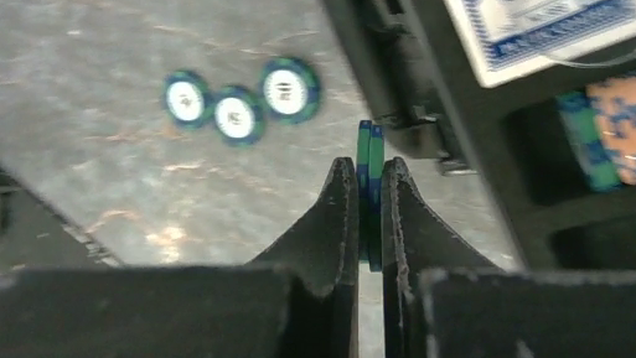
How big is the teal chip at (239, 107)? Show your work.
Real size ≈ 3.9 cm
Edges: (239, 86), (239, 145)
Apparent size = 145 − 86 = 59 px
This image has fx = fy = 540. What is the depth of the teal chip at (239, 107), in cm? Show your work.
Depth = focal length × real size ÷ apparent size = 540 × 3.9 ÷ 59 = 35.7 cm
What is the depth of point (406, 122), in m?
0.27
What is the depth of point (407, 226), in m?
0.09
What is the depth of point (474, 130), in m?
0.22
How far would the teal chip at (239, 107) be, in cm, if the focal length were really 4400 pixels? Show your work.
Depth = focal length × real size ÷ apparent size = 4400 × 3.9 ÷ 59 = 290.8 cm
